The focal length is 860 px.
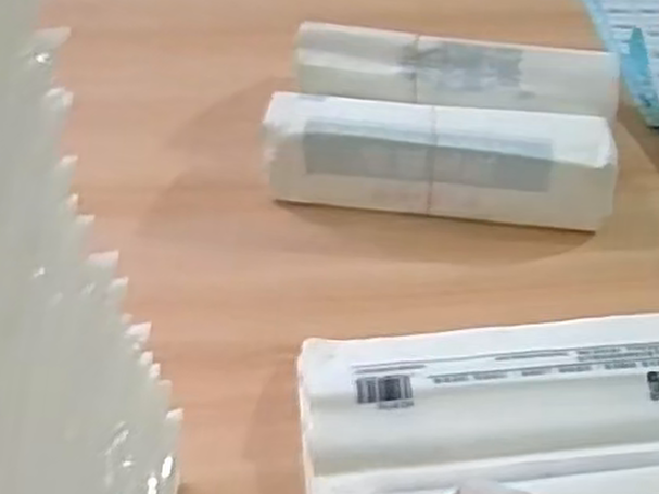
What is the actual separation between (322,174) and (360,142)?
0.045 metres

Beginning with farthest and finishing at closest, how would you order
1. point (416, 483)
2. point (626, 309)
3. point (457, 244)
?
point (457, 244)
point (626, 309)
point (416, 483)

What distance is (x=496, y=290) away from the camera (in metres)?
0.710

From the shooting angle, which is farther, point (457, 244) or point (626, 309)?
point (457, 244)

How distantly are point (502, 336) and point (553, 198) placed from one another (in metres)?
0.151

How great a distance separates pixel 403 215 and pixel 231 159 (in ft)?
0.569

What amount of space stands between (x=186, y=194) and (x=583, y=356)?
375mm

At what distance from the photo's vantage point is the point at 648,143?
0.813m

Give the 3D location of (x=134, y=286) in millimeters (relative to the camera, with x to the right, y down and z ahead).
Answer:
(-146, 32, 709)

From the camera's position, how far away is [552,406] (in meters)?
0.589

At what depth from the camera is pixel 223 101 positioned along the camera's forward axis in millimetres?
914

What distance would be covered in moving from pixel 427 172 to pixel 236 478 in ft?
0.973

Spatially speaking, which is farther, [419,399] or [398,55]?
[398,55]

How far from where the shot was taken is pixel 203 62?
98.4 centimetres

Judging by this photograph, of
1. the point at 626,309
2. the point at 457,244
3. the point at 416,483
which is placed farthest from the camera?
the point at 457,244

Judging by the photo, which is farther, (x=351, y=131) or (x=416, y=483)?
(x=351, y=131)

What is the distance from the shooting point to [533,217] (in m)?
0.730

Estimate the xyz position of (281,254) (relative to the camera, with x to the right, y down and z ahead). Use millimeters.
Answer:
(-37, 7, 746)

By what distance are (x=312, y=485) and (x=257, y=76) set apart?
0.528m

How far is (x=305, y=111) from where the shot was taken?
748 mm

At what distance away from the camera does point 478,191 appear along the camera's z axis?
28.90 inches

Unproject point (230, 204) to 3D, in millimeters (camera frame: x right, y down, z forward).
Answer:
(-82, -36, 786)

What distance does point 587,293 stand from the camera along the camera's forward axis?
693 millimetres
